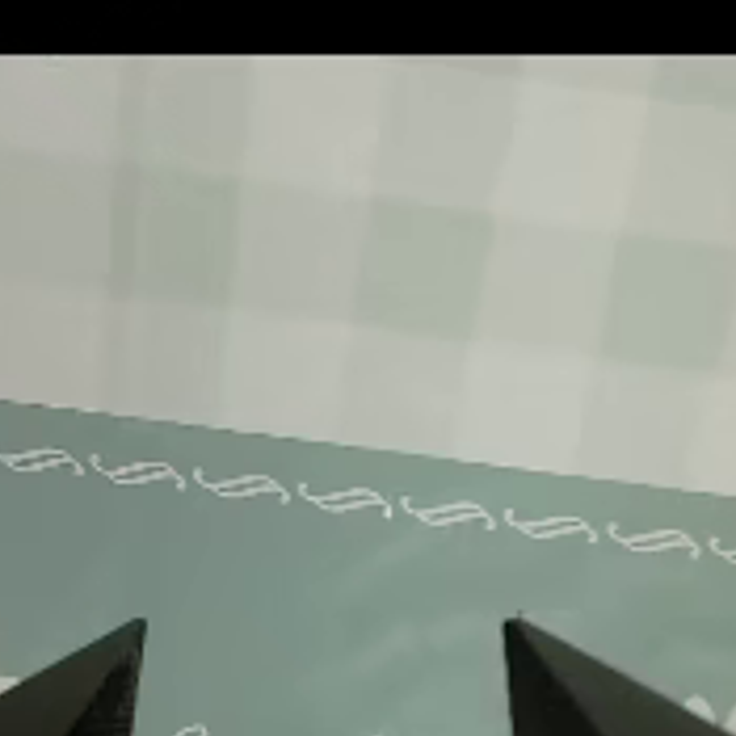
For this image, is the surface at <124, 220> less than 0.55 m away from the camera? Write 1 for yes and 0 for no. 1
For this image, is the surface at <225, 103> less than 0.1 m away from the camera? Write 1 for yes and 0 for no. 0
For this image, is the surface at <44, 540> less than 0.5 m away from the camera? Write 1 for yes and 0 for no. 1
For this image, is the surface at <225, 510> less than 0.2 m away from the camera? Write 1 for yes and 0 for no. 0
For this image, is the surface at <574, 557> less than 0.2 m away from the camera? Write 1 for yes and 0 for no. 0
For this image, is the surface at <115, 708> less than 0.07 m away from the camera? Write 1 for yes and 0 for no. 0
